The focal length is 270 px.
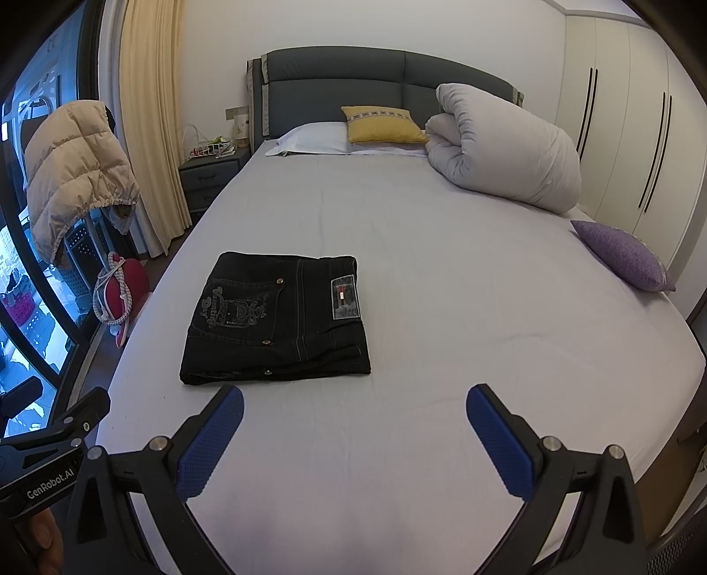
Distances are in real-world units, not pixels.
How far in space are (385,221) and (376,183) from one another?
25.9 centimetres

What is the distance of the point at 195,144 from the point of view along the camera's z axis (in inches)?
55.45

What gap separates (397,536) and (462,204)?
0.774 m

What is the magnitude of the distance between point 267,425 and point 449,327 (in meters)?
0.273

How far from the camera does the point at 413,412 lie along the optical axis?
273mm

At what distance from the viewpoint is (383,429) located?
25.9 cm

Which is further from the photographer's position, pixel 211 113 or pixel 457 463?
pixel 211 113

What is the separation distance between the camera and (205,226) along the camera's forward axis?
58.9 cm

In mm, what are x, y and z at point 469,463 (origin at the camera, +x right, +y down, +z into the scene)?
(116, 161, 227)

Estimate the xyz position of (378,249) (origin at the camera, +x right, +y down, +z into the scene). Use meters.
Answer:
(0.043, -0.106, 0.513)

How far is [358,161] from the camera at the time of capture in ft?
3.173

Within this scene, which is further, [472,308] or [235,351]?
[472,308]

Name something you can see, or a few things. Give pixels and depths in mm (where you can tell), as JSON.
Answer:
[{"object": "rolled grey duvet", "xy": [504, 151], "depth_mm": 703}, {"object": "white pillow", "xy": [314, 139], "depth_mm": 1130}, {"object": "purple cushion", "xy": [623, 254]}, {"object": "yellow cushion", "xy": [385, 126], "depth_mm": 1092}]

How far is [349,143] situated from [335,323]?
1.111m

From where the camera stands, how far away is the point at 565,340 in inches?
14.01

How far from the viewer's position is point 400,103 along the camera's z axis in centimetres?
128.8

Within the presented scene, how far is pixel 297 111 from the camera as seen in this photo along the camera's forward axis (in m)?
1.300
